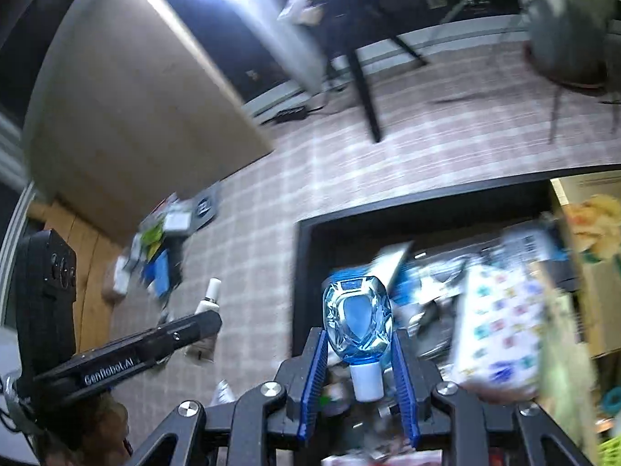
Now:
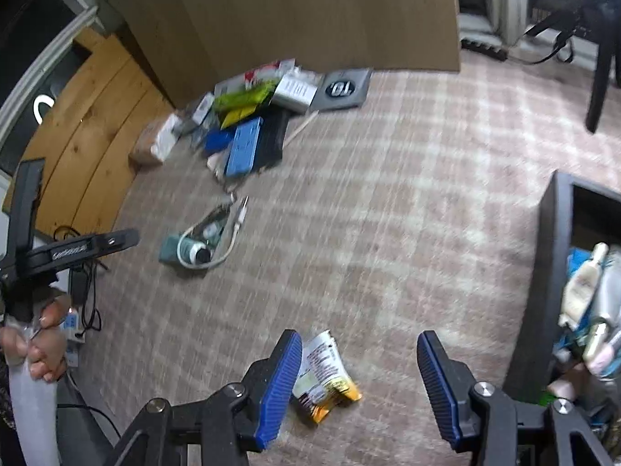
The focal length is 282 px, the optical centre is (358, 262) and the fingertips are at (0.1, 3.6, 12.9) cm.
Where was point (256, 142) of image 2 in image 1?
[167, 268]
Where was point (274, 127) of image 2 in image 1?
[174, 253]
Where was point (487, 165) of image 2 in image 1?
[286, 230]
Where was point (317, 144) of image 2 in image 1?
[198, 257]
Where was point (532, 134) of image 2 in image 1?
[318, 181]
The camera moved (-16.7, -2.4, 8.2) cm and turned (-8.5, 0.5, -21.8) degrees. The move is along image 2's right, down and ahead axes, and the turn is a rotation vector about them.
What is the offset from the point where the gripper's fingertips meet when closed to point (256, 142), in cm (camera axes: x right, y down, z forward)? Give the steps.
Same point in image 1: (167, 268)
Lens distortion: too large to triangulate
Depth by eye ~ 27.9 cm
Right of the camera ~ -11.3 cm
Down from the camera ~ -13.4 cm
From the fingertips = (right, down, depth) - fingertips = (-11.3, -13.4, 27.9) - (0.1, 3.6, 12.9) = (-11.4, -17.0, 15.0) cm
Between the fingers? no
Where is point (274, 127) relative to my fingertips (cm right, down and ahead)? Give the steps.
Same point in image 1: (174, 253)
Lens distortion: too large to triangulate
Depth by eye ~ 28.2 cm
Right of the camera ~ -9.4 cm
Down from the camera ~ -15.2 cm
From the fingertips = (right, down, depth) - fingertips = (-9.4, -15.2, 28.2) - (0.1, 3.6, 12.9) = (-9.5, -18.8, 15.3) cm
Between the fingers? no
